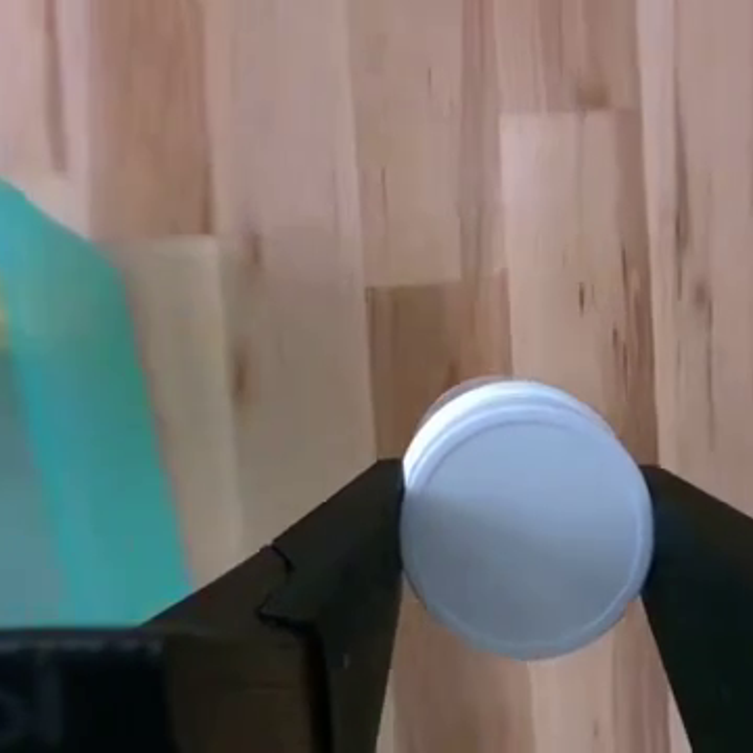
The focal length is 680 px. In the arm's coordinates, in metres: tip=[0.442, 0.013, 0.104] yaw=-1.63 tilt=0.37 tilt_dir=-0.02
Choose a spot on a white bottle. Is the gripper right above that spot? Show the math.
White bottle: pixel (528, 532)
Where the gripper would land: (528, 501)
Error right in the picture: about -0.001 m
Error up in the picture: about -0.002 m
Picture right, in the arm's axes = (cos(yaw), sin(yaw)) = (cos(-1.63), sin(-1.63)) = (-0.059, -0.998)
Picture up, in the arm's axes = (-sin(yaw), cos(yaw)) = (0.998, -0.059)
Move = error right * picture right + error up * picture up = -0.001 * (-0.059, -0.998) + (-0.002) * (0.998, -0.059) = (-0.002, 0.001) m
Goal = tip + move = (0.442, 0.013) + (-0.002, 0.001) = (0.440, 0.014) m
Distance to move = sqrt((-0.002)^2 + 0.001^2) = 0.002 m
Lined up (within 0.02 m)? 0.002 < 0.02, so yes
